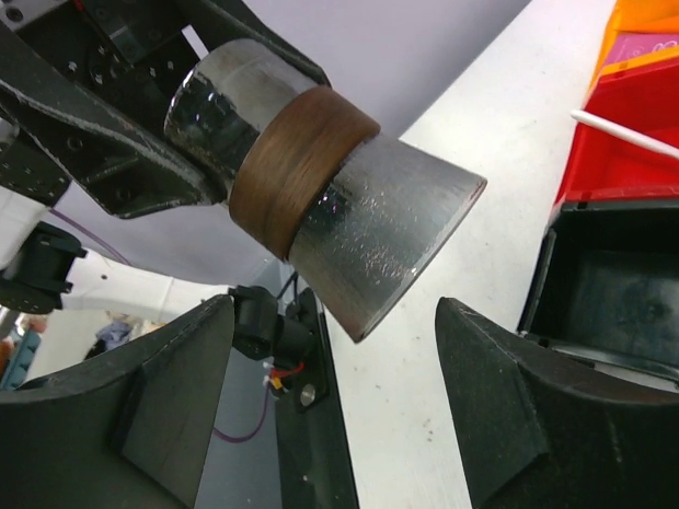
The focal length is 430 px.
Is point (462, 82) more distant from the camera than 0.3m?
yep
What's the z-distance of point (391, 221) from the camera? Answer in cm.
13.4
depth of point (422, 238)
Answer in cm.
13.0
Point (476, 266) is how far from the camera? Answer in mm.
484
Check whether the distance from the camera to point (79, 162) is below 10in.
yep
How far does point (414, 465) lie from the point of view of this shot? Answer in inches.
17.4
